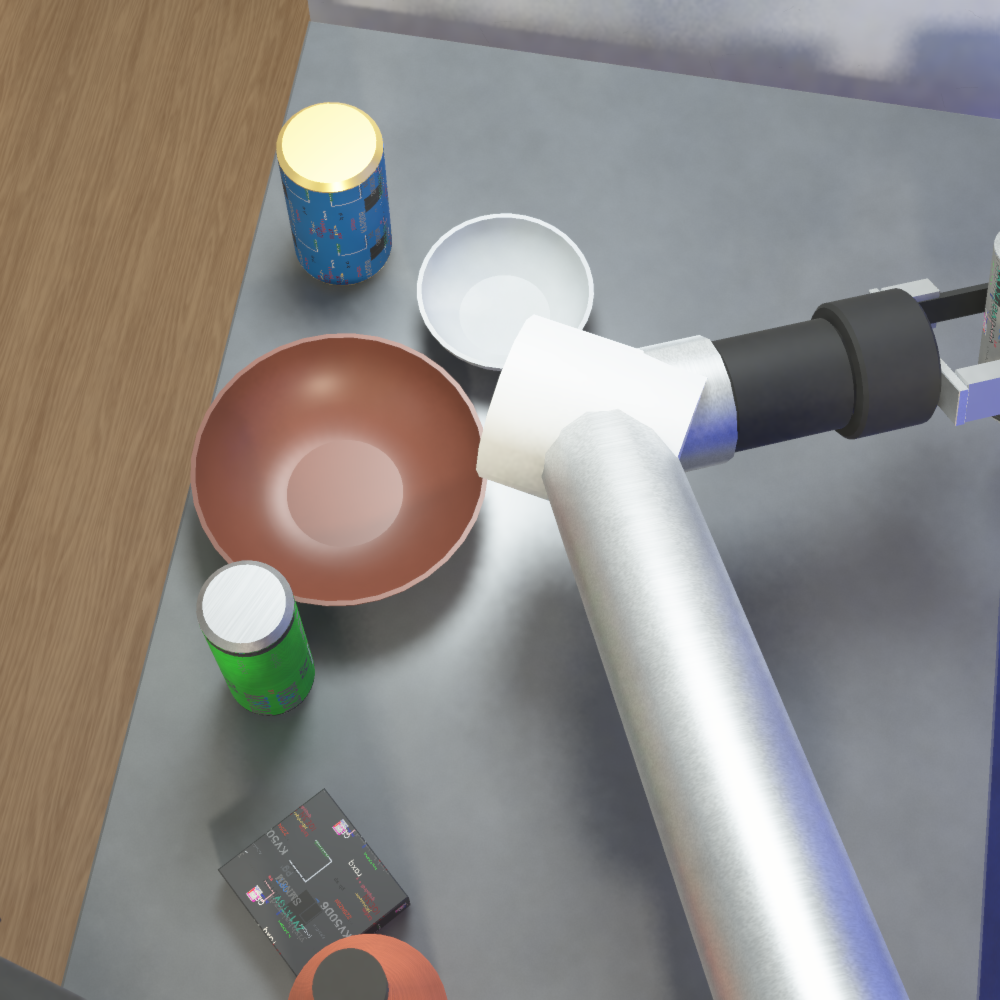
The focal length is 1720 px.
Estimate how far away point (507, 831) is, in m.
1.018
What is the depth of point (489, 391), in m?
1.130
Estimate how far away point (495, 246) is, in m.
1.152
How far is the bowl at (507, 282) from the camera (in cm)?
114.3
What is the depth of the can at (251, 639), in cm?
92.5
